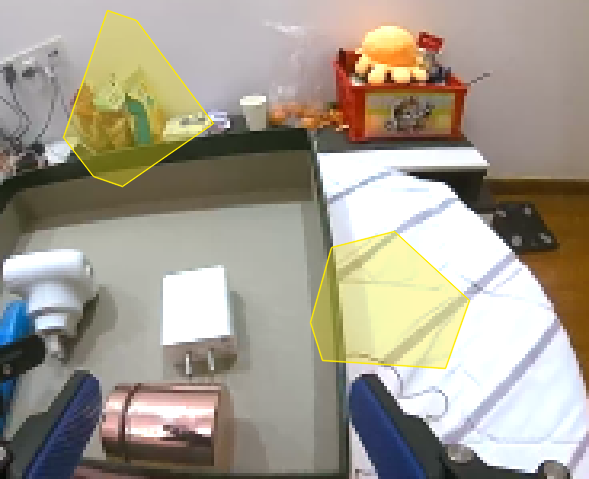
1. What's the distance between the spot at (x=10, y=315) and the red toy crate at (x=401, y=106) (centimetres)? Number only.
94.1
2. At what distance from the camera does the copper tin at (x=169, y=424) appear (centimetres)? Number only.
13.4
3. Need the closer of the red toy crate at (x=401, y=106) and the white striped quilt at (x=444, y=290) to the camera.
white striped quilt
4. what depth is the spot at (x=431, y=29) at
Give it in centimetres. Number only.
96.8
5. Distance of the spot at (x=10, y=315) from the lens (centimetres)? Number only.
20.8
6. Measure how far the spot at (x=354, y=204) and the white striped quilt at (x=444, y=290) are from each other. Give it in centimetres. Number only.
10.0
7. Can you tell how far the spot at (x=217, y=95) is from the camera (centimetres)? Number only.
107.3
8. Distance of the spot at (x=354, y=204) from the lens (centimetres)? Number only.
29.6
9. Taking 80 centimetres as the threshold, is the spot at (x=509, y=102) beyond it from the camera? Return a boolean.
true
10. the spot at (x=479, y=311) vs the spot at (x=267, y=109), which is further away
spot at (x=267, y=109)
